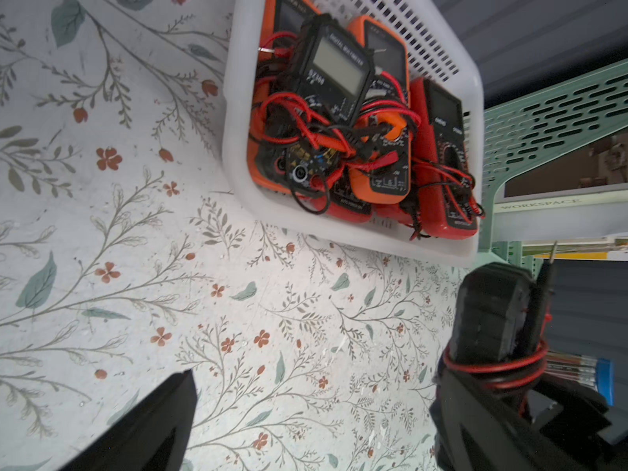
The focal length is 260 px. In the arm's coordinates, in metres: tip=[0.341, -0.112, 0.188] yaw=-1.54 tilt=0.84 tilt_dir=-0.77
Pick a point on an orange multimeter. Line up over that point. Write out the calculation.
Orange multimeter: at (382, 185)
Going straight down, the gripper lands at: (189, 311)
Error right in the image ≈ 0.157 m
Error up in the image ≈ 0.111 m
Image right, in the arm's axes = (cos(yaw), sin(yaw)) = (cos(-1.54), sin(-1.54)) = (0.031, -1.000)
Image up, in the arm's axes = (-sin(yaw), cos(yaw)) = (1.000, 0.031)
Move = error right · image right + error up · image up = 0.157 · (0.031, -1.000) + 0.111 · (1.000, 0.031) = (0.116, -0.154) m
Target = tip + move = (0.341, -0.112) + (0.116, -0.154) = (0.457, -0.266) m
Distance to move = √(0.116² + (-0.154)²) = 0.193 m
Lined up already (within 0.02 m)? 0.193 ≥ 0.02, so no
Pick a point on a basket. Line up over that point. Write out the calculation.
Basket: at (439, 57)
Going straight down, the gripper lands at: (189, 311)
Error right in the image ≈ 0.268 m
Error up in the image ≈ 0.284 m
Image right, in the arm's axes = (cos(yaw), sin(yaw)) = (cos(-1.54), sin(-1.54)) = (0.031, -1.000)
Image up, in the arm's axes = (-sin(yaw), cos(yaw)) = (1.000, 0.031)
Move = error right · image right + error up · image up = 0.268 · (0.031, -1.000) + 0.284 · (1.000, 0.031) = (0.292, -0.259) m
Target = tip + move = (0.341, -0.112) + (0.292, -0.259) = (0.633, -0.371) m
Distance to move = √(0.292² + (-0.259)²) = 0.390 m
Lined up already (within 0.02 m)? 0.390 ≥ 0.02, so no
